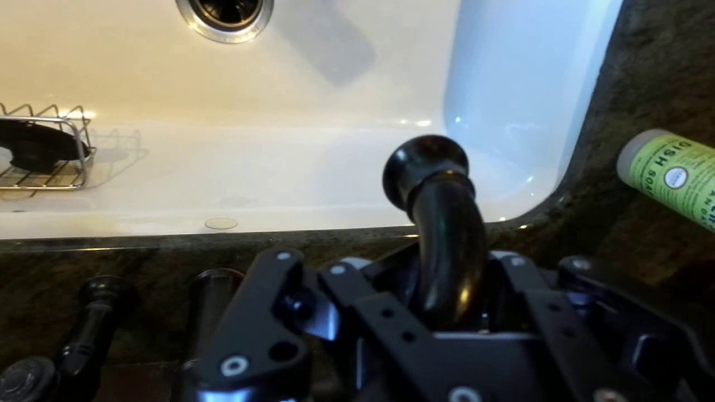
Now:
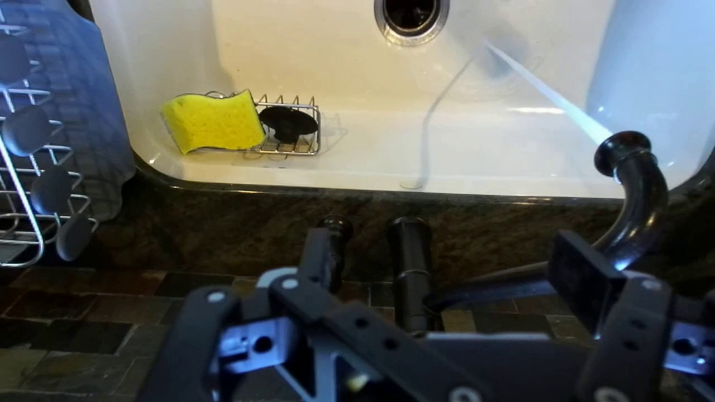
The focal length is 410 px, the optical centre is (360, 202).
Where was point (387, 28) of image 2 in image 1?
[197, 18]
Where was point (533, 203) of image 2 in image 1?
[380, 236]
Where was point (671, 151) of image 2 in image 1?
[529, 164]
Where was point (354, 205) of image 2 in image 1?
[134, 260]
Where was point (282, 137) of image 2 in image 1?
[26, 165]
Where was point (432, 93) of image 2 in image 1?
[265, 103]
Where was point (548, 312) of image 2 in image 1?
hidden
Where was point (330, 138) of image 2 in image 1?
[117, 163]
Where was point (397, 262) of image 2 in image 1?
[189, 343]
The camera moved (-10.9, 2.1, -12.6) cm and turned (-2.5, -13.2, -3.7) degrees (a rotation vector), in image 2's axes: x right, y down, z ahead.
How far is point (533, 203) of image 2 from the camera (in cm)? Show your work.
Same point in image 1: (380, 236)
Lens distortion: small
Without the rotation = (380, 236) rotated by (2.5, 13.2, 3.7) degrees = (475, 223)
Parallax in x = 475 - 533 = -58 px
Pixels from centre = 475 - 360 = 115 px
Depth = (focal length * move right - pixels from centre * move ahead) / parallax = (410 * (-10.9) - 115 * (-12.6)) / (-58) = (-4469 - (-1449)) / (-58) = -3020 / (-58) = 52.1 cm
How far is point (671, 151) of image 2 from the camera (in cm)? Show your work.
Same point in image 1: (529, 164)
Lens distortion: small
Without the rotation = (529, 164) rotated by (2.5, 13.2, 3.7) degrees = (658, 155)
Parallax in x = 658 - 671 = -13 px
Pixels from centre = 658 - 360 = 298 px
Depth = (focal length * move right - pixels from centre * move ahead) / parallax = (410 * (-10.9) - 298 * (-12.6)) / (-13) = (-4469 - (-3754.8)) / (-13) = -714.2 / (-13) = 54.9 cm
